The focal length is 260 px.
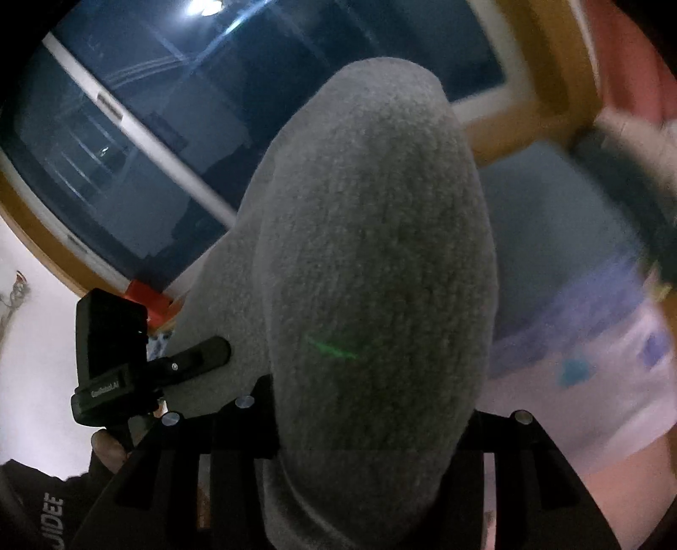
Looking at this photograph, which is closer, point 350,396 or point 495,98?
point 350,396

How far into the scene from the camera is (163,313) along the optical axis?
0.813m

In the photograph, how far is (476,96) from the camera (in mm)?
318

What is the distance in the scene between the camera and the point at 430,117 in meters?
0.075

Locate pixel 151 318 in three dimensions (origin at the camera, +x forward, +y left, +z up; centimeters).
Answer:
(80.9, 73.9, -13.2)

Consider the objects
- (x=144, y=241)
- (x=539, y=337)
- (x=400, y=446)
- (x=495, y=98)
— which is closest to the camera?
(x=400, y=446)

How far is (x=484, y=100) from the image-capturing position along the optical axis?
0.316m

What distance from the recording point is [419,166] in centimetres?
7.3

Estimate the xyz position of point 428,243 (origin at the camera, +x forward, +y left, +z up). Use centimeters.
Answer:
(7.0, -2.4, 1.1)

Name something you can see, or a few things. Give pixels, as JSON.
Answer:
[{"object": "dark window", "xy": [148, 140]}]

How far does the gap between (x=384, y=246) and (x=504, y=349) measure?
0.160 m

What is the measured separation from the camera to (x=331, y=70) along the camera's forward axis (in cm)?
31.0

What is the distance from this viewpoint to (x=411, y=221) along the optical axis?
72 millimetres

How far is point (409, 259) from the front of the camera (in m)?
0.071

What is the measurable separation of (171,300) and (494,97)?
1130 millimetres

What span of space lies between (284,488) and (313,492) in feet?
0.075

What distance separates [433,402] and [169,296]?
1.019 meters

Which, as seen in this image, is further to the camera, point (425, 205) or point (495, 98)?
point (495, 98)
